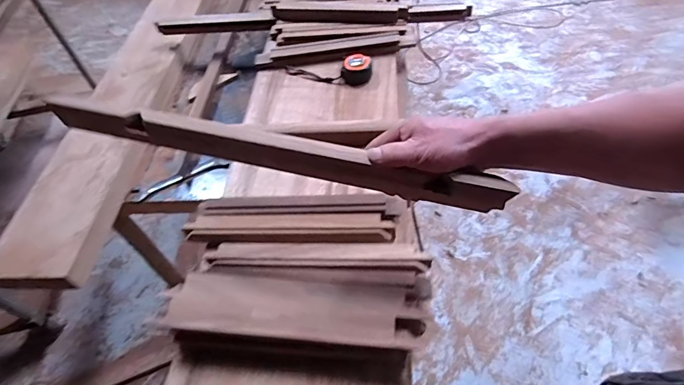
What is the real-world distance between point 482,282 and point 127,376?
3.934 ft

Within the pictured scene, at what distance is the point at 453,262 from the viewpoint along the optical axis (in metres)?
1.43

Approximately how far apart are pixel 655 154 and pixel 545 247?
1.20m

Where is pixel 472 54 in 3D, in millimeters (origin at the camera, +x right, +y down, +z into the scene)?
(678, -715, 2116)

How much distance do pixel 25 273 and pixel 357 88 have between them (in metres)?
0.66

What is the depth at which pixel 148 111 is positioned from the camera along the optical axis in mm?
483

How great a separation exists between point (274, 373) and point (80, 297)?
1236 millimetres

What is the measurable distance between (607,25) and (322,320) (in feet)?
8.05

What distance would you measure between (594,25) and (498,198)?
7.578ft

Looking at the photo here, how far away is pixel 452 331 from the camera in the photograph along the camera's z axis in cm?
129.6

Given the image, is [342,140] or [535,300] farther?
[535,300]

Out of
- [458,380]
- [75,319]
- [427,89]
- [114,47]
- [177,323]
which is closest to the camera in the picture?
[177,323]

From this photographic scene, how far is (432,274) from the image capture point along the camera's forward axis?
1.40 meters

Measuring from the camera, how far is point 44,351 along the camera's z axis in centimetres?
140.3

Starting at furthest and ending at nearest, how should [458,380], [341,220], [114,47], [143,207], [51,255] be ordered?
[114,47] → [458,380] → [143,207] → [51,255] → [341,220]

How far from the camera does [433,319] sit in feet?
4.34

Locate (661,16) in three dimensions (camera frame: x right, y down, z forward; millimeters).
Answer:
(1711, -945, 2183)

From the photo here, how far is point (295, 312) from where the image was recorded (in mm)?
491

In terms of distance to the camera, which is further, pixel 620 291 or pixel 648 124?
pixel 620 291

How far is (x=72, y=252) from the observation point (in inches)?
27.05

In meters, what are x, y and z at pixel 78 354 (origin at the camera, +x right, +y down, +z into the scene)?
(-0.878, 0.538, 1.353)

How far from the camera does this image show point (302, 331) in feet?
1.57
